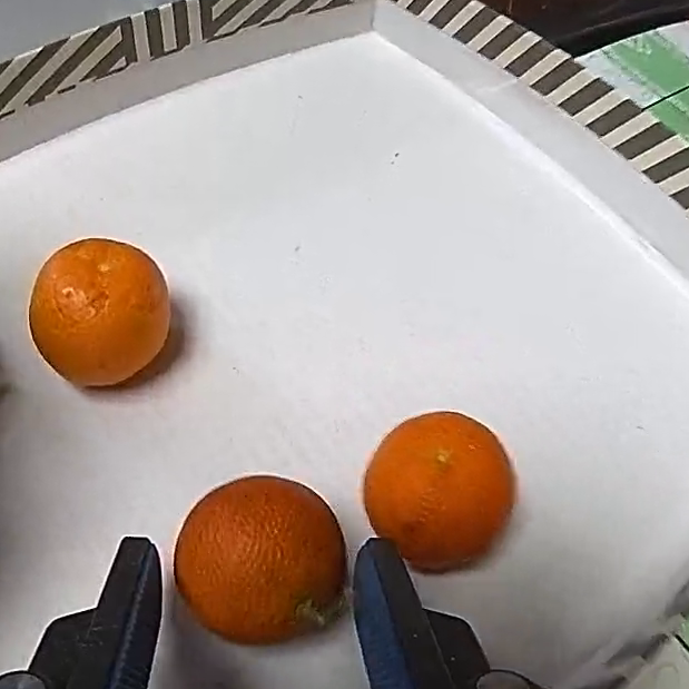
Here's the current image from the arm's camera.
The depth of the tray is 17.0cm.
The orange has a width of 3.2cm.
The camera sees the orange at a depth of 11.5cm.
